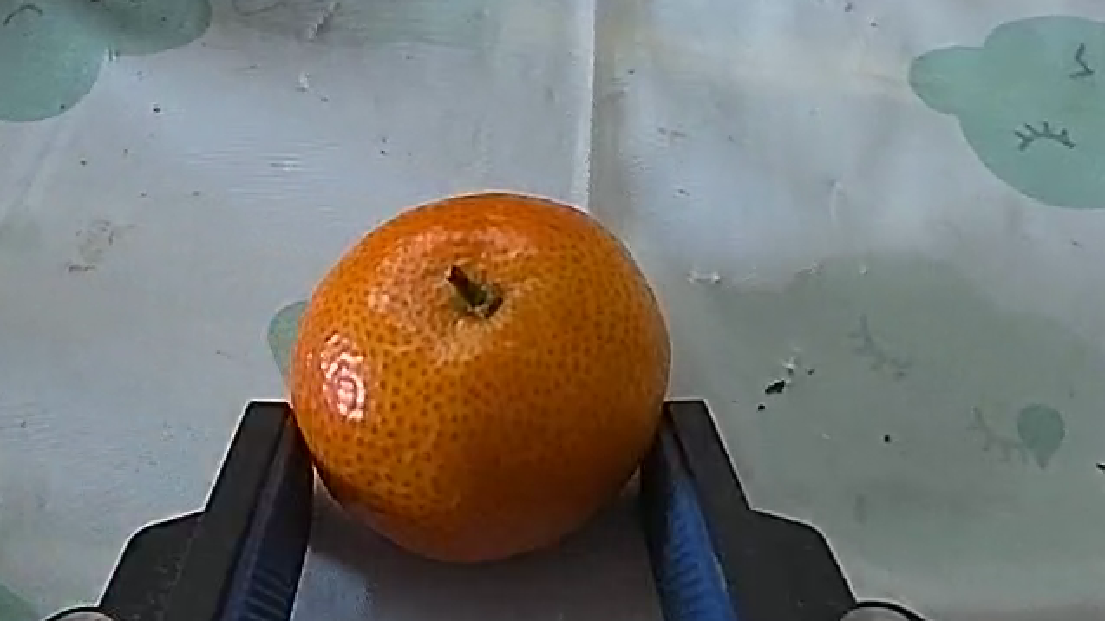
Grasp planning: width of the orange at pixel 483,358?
About 39 millimetres
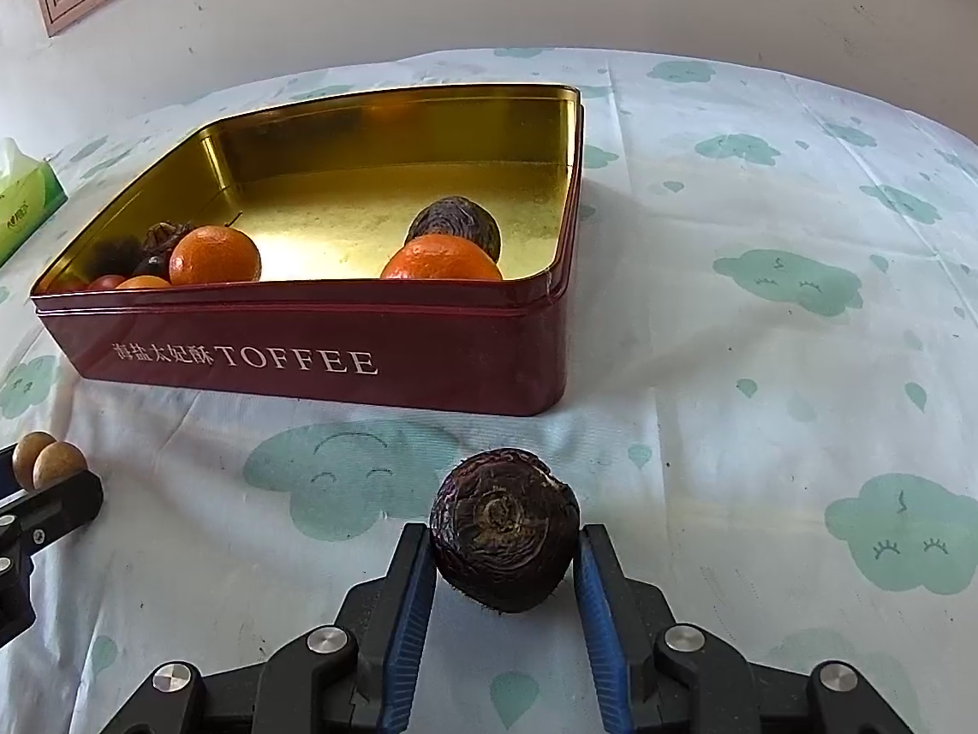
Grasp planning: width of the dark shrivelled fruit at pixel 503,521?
About 33 millimetres
